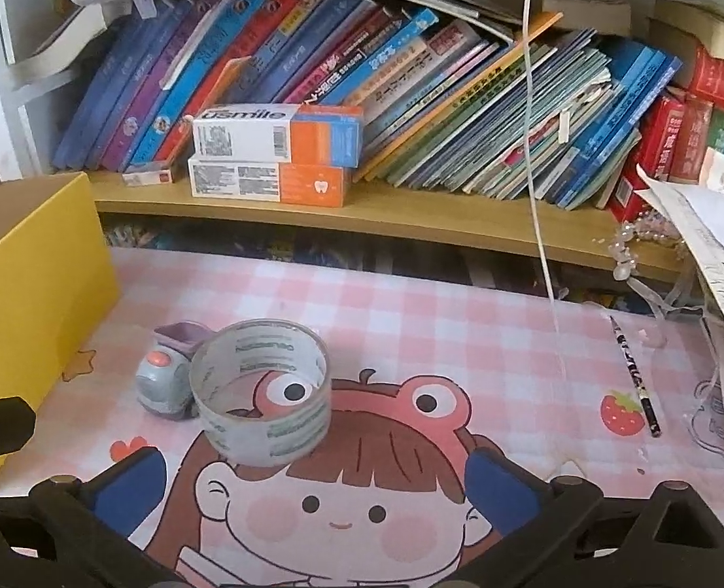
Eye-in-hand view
**Question:** I need to know which is nearer the camera, the yellow cardboard box located at (21,306) or the spot at (6,112).
**Answer:** the yellow cardboard box located at (21,306)

**Question:** Quick one: the pencil located at (636,375) nearer the lens than the spot at (214,261)? Answer yes or no.
**Answer:** yes

**Question:** Find the difference in distance from the camera, the spot at (138,135) versus the spot at (281,553). Answer in centimeters.
**Answer:** 24.0cm

**Question:** If I'm looking through this camera, how far away is the spot at (196,202) (centimeters)?
**Answer:** 43.5cm

